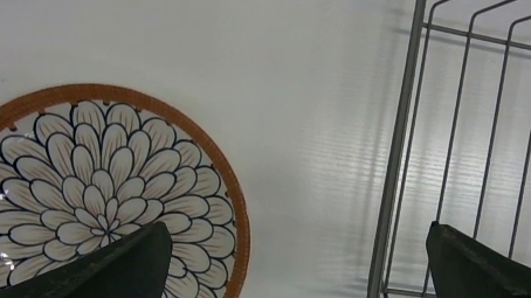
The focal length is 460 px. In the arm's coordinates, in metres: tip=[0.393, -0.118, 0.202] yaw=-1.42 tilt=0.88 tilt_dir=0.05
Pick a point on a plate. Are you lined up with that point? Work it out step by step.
Plate: pixel (74, 165)
Spot straight below the gripper: (275, 203)
Offset right in the image ≈ -0.140 m
Offset up in the image ≈ 0.028 m
Image right, in the arm's axes = (cos(yaw), sin(yaw)) = (cos(-1.42), sin(-1.42)) = (0.150, -0.989)
Image up, in the arm's axes = (-sin(yaw), cos(yaw)) = (0.989, 0.150)
Move = offset right × image right + offset up × image up = -0.140 × (0.150, -0.989) + 0.028 × (0.989, 0.150) = (0.007, 0.143) m
New position = tip + move = (0.393, -0.118) + (0.007, 0.143) = (0.400, 0.025) m
Distance to move = √(0.007² + 0.143²) = 0.143 m
Lined up (within 0.02 m)? 0.143 ≥ 0.02, so no
